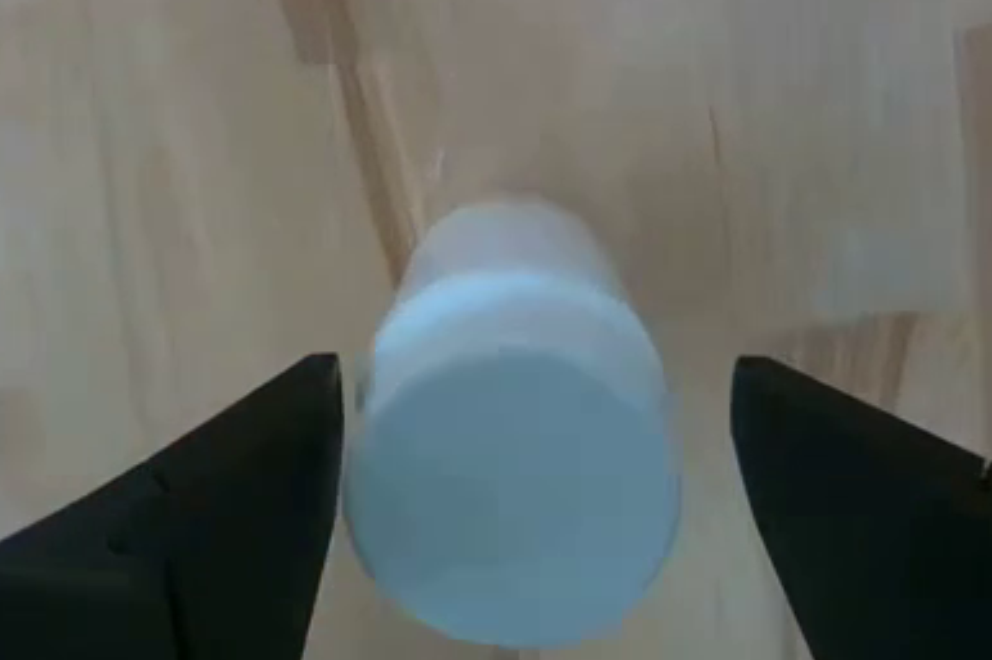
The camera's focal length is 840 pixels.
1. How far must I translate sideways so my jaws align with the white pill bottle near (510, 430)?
left: 0.5 centimeters
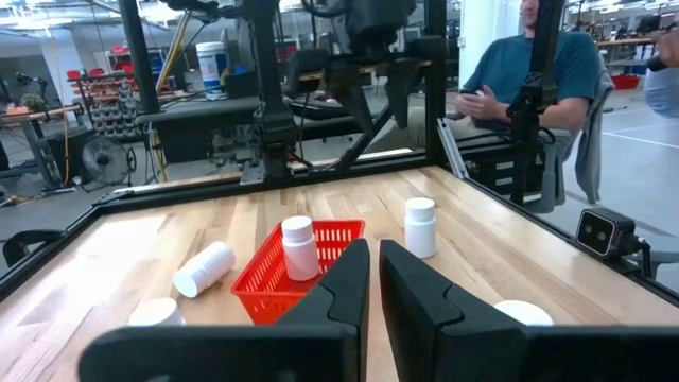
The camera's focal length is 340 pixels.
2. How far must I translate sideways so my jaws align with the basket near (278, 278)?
left: 8.8 centimeters
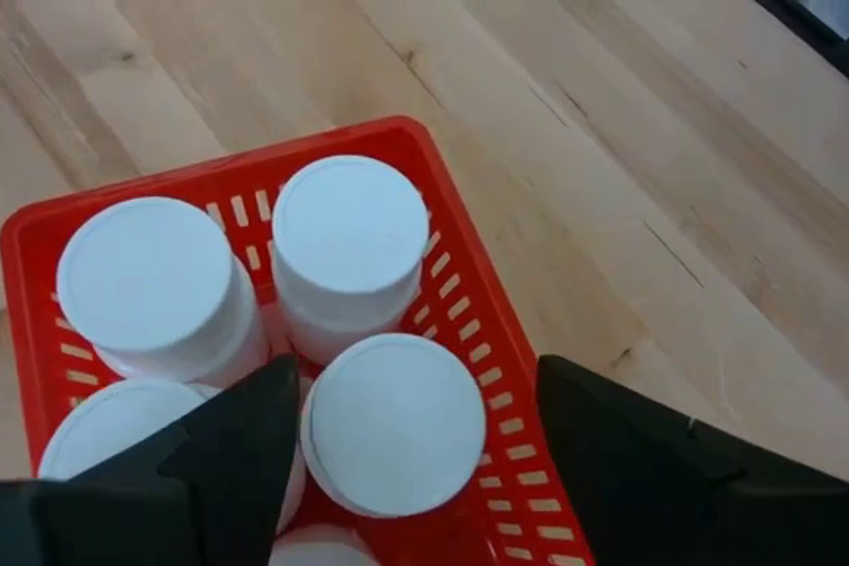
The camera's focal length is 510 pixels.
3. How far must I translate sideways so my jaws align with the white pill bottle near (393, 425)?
left: 0.6 centimeters
